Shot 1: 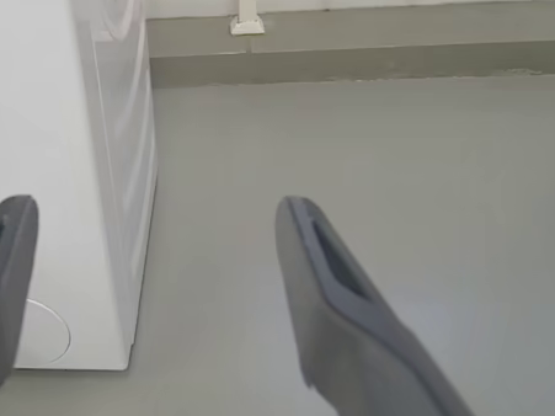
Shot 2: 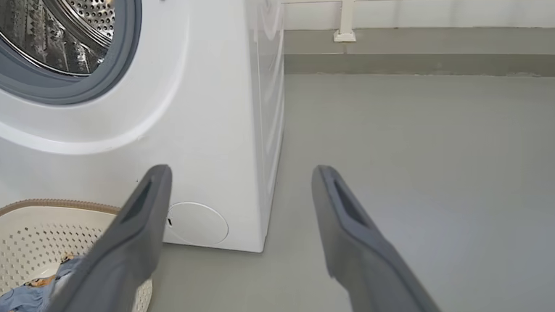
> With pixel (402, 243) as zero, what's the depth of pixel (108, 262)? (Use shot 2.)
Looks like -55.8 centimeters.
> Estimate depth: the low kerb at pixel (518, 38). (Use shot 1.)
The depth is 122.0 centimeters.
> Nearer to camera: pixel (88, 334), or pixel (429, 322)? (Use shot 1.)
pixel (88, 334)
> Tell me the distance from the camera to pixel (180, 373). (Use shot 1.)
About 64.3 centimeters.
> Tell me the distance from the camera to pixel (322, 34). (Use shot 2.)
It's about 120.9 centimeters away.
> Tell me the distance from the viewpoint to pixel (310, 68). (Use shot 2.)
Approximately 113.7 centimeters.
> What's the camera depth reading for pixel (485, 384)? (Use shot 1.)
I'd estimate 66.2 centimeters.
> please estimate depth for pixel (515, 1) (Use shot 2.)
It's roughly 116.3 centimeters from the lens.
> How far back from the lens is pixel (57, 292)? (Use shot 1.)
53.8 centimeters, roughly.
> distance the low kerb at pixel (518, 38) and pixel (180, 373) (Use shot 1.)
Estimated: 92.6 centimeters.
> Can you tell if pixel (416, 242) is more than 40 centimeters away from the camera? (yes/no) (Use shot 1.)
Yes
